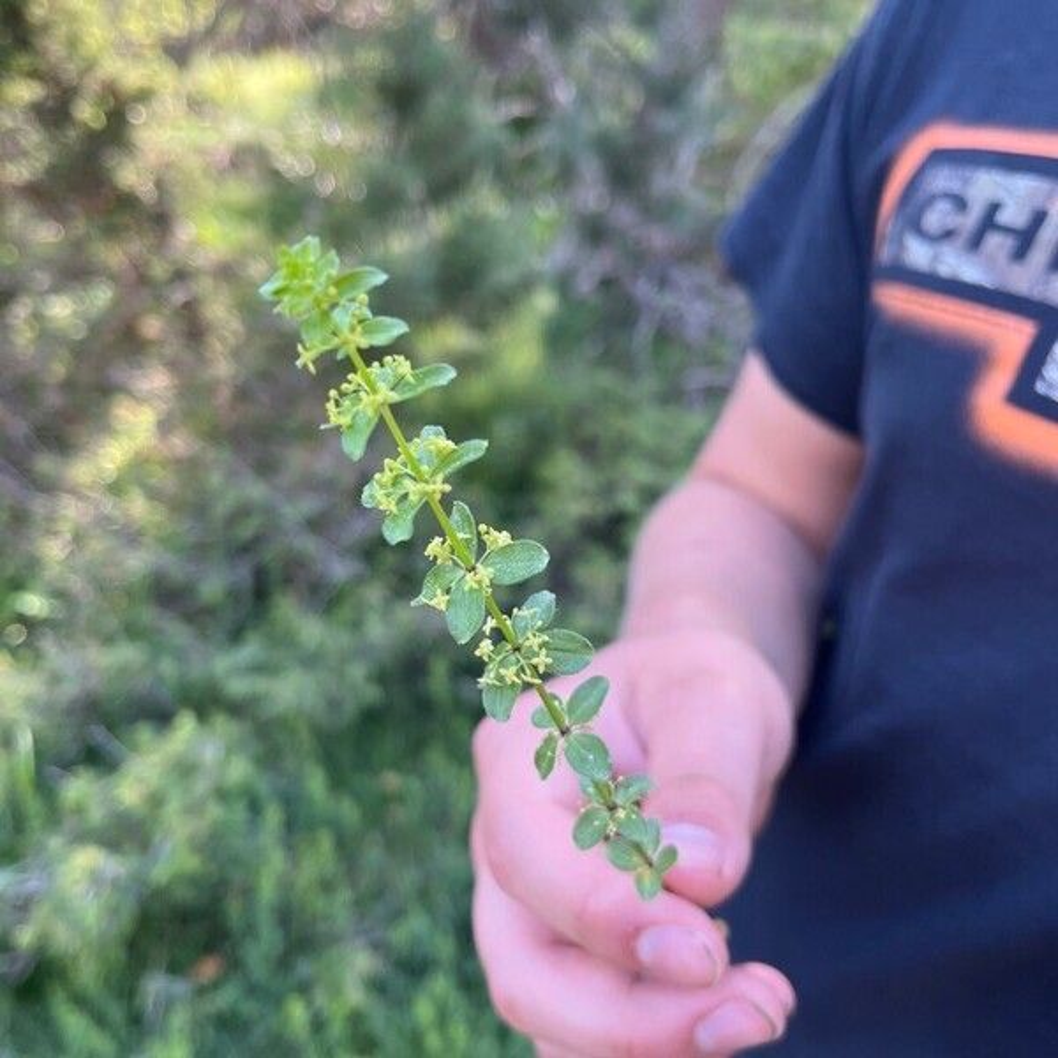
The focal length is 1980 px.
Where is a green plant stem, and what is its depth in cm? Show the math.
Pixel: (469, 563)
Edge pixels: (346, 344), (649, 866)
Apparent span = sqrt((649 - 346)^2 + (866 - 344)^2) = 604 px
Actual span ≈ 11.3 cm
Depth = focal length * actual span / apparent span = 1980 * 11.3 / 604 = 37.0 cm
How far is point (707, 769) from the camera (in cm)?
52.4
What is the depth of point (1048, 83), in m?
0.538
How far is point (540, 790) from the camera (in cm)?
53.1
